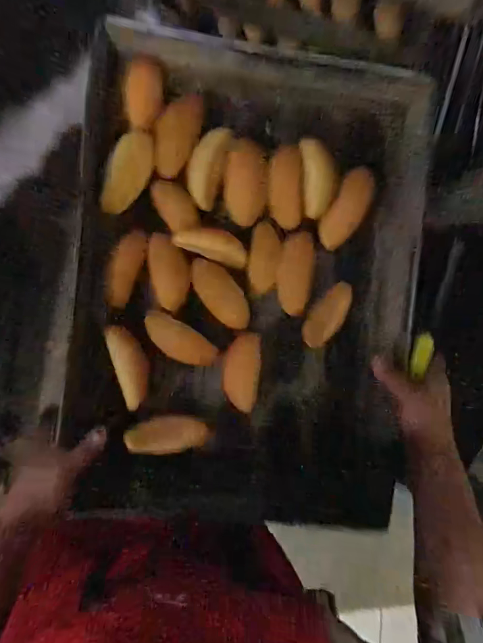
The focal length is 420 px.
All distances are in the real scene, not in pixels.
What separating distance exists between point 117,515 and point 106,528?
15 millimetres

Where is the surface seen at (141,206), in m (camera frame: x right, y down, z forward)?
(-0.110, -0.128, 0.464)

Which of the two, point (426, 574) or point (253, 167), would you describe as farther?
point (253, 167)

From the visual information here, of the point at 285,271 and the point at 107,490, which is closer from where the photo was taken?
the point at 107,490

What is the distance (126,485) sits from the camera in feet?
1.45

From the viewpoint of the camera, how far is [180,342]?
0.48 m

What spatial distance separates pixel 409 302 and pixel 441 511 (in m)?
0.22

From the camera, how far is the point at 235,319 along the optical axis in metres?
0.49

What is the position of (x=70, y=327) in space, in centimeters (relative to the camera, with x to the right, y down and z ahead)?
(-18.5, 0.7, 45.3)

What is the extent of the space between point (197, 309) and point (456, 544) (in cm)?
35.1

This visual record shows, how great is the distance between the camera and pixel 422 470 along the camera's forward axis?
0.44 m

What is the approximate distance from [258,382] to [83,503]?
22.0 cm

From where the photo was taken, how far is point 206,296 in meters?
0.49

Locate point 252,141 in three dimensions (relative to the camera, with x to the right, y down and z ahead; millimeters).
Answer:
(12, -204, 474)

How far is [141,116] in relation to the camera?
45.2 cm

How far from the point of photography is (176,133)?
47.0 cm

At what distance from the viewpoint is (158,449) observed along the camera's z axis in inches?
18.12

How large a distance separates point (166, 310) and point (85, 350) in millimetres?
98

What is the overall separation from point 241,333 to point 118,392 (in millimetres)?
151

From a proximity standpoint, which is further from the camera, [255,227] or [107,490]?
[255,227]

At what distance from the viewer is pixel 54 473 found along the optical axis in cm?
41.3
